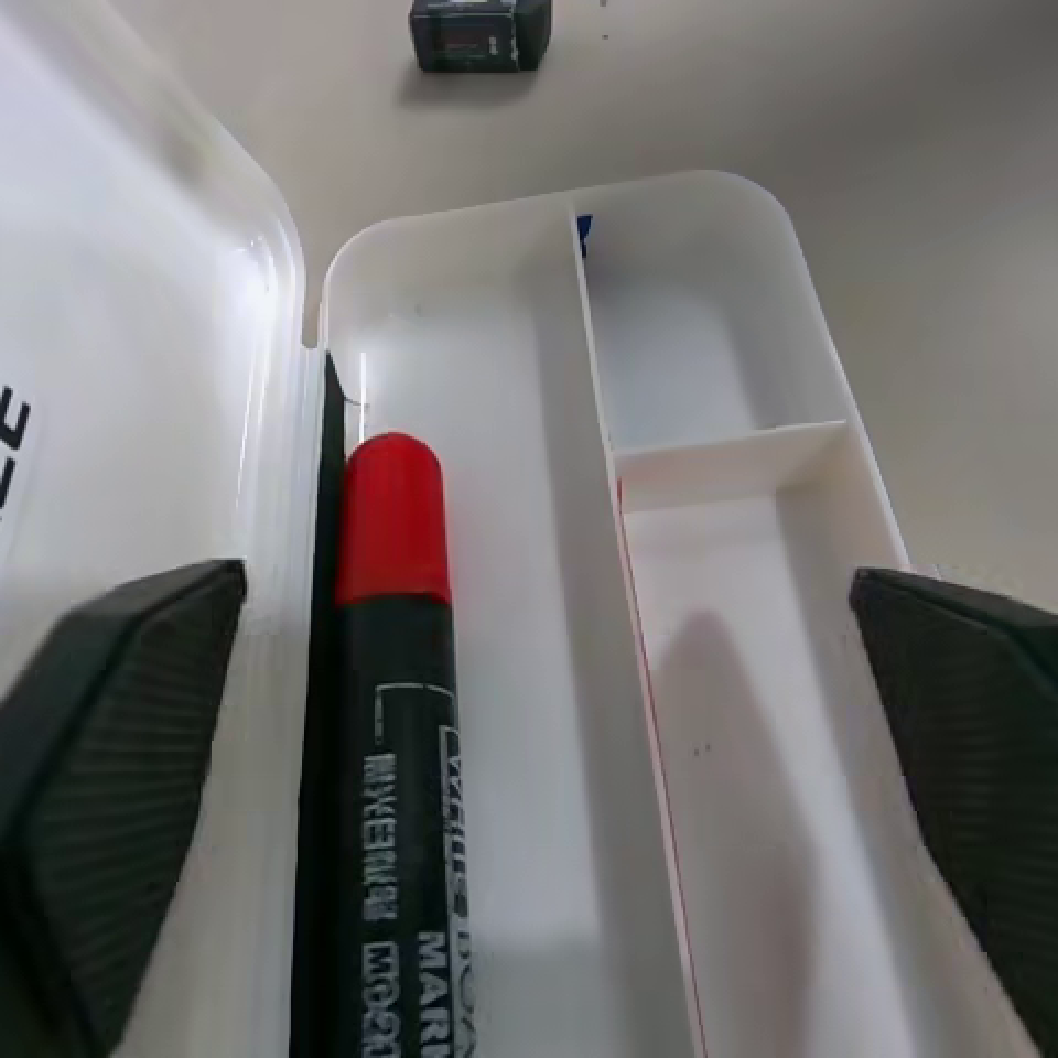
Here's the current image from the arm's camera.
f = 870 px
How wide should I open the fingers to get around the red cap?
Answer: 1.6 centimetres
So how far away from us is the marker in this picture?
1. 10.3 centimetres 2. 30.7 centimetres 3. 6.0 centimetres 4. 17.8 centimetres
Answer: 1
Please estimate how far the marker at pixel [402, 893] lies from the lid at pixel [56, 391].
1. 12.7 centimetres 2. 21.6 centimetres 3. 4.4 centimetres 4. 7.4 centimetres
Answer: 4
Checking: how far is the lid at pixel [56, 391] from my camera right now?
1. 19.6 centimetres 2. 10.7 centimetres
Answer: 2
The red cap is how far from the camera?
1. 13.5 centimetres 2. 26.8 centimetres 3. 6.8 centimetres
Answer: 1
